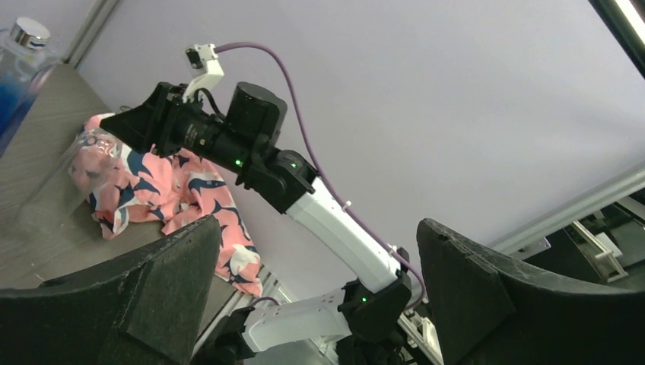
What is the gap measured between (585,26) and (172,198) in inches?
35.24

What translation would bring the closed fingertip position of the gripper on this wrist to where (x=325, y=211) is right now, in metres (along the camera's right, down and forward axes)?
(0.006, 0.018, 0.289)

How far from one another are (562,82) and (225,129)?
2.036 feet

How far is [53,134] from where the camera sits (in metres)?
0.68

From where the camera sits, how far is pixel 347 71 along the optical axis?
706mm

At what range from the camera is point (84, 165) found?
63.2 cm

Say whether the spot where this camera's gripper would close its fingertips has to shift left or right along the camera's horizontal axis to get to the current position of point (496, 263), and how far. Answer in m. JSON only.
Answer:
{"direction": "right", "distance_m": 0.050}

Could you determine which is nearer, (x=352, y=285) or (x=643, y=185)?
(x=352, y=285)

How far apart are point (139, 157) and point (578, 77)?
872 millimetres

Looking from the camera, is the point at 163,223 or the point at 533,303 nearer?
the point at 533,303

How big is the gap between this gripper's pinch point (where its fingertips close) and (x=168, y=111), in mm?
352

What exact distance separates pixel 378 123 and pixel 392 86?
8.4cm

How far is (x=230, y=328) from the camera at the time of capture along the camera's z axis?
0.58 meters

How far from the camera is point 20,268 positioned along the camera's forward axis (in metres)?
0.51

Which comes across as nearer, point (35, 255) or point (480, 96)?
point (35, 255)

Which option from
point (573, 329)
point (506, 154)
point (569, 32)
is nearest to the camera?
point (573, 329)

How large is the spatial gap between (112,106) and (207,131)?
620 mm

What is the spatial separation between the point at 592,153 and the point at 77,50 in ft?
3.94

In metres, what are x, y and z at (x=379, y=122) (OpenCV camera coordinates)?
(0.127, -0.138, 0.724)

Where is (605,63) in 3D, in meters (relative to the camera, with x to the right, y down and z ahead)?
(0.511, -0.219, 0.586)

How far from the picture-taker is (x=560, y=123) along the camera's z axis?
63.7cm

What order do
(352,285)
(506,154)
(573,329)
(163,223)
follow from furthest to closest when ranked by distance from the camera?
(163,223), (506,154), (352,285), (573,329)

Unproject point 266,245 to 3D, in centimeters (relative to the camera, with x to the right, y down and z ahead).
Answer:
(-15.3, 16.9, 90.8)

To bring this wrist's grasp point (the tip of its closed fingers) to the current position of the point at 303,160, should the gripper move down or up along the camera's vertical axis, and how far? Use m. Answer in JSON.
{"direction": "up", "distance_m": 0.053}

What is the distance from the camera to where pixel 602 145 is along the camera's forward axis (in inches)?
24.80

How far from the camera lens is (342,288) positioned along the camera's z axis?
1.790 feet

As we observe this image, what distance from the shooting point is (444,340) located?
115 mm
